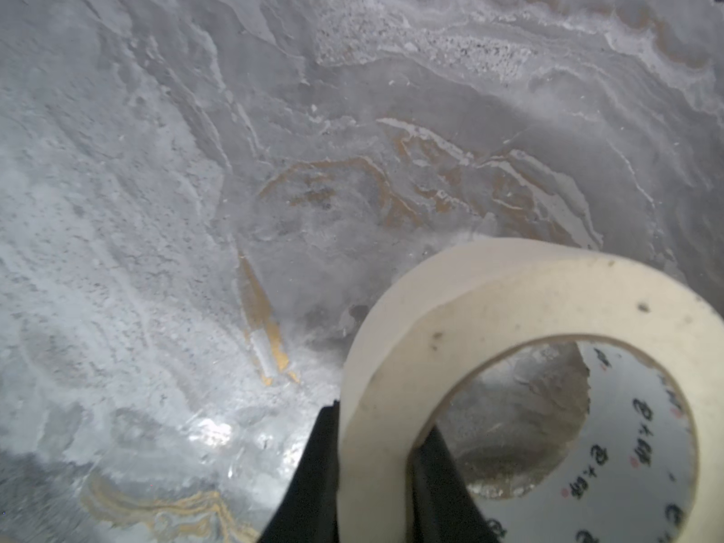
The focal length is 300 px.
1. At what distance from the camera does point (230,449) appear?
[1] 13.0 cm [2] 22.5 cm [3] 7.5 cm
[1]
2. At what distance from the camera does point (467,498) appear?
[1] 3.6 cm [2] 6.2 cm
[2]
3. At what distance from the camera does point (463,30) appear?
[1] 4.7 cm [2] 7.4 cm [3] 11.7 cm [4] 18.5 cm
[3]
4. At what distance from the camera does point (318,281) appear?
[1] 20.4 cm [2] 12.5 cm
[2]
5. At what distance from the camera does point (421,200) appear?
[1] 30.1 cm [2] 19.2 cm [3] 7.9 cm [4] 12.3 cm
[4]
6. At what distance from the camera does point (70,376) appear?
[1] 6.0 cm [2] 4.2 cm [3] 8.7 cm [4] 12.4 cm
[4]
